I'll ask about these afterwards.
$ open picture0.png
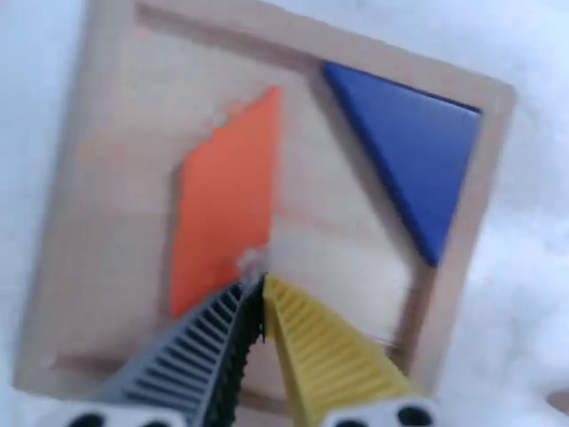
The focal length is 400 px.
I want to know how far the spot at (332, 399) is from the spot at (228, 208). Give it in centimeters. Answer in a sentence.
The distance is about 6.2 cm.
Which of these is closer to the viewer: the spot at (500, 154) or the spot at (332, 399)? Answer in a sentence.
The spot at (332, 399) sits closer.
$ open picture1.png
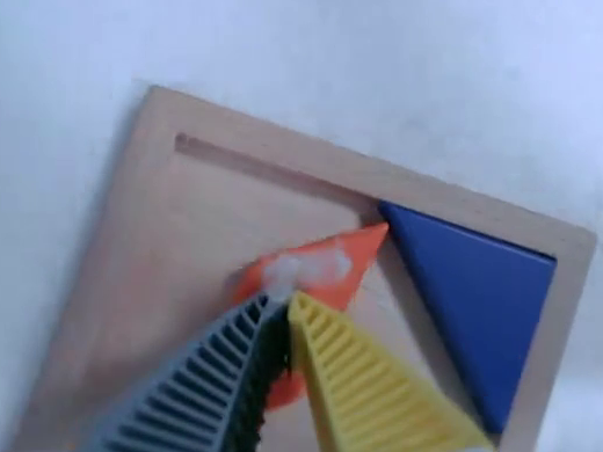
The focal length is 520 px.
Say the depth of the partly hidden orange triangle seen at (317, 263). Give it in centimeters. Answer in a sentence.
It's roughly 12.7 cm from the lens.
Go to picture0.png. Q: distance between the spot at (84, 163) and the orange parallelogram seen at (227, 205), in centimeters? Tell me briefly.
4.2 cm or so.
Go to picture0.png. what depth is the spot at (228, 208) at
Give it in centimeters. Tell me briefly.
Maybe 12.1 cm.
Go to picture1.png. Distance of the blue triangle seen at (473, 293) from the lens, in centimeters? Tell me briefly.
Close to 13.3 cm.
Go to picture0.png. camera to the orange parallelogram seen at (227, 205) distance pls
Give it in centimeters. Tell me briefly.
Maybe 12.1 cm.
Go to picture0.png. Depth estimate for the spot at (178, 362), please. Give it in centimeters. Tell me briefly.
Approximately 8.8 cm.
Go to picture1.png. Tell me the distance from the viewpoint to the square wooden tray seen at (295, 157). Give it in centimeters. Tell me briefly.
13.2 cm, roughly.
